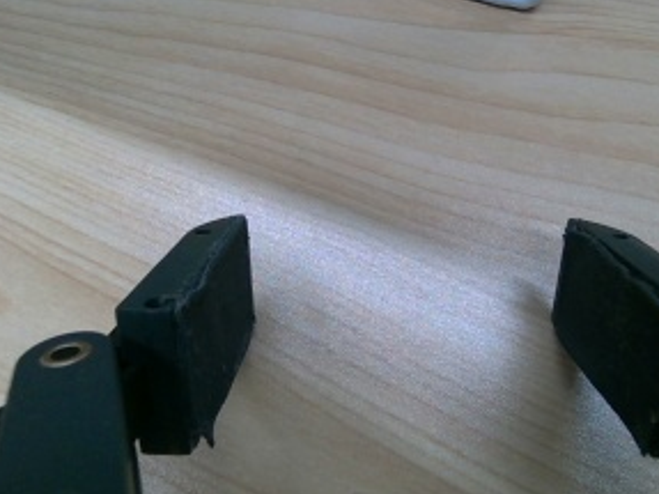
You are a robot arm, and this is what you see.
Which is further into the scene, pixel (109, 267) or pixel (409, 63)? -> pixel (409, 63)
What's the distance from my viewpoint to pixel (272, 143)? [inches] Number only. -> 5.1
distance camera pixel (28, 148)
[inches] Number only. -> 5.3
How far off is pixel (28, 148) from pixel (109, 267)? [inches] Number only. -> 1.8
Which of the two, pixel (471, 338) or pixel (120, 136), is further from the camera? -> pixel (120, 136)
